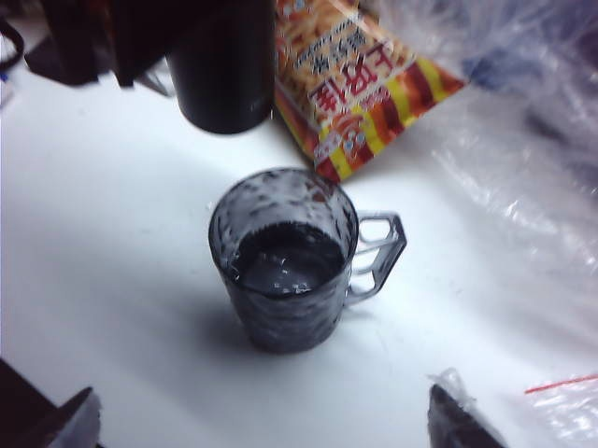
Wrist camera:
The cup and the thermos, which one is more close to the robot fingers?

the thermos

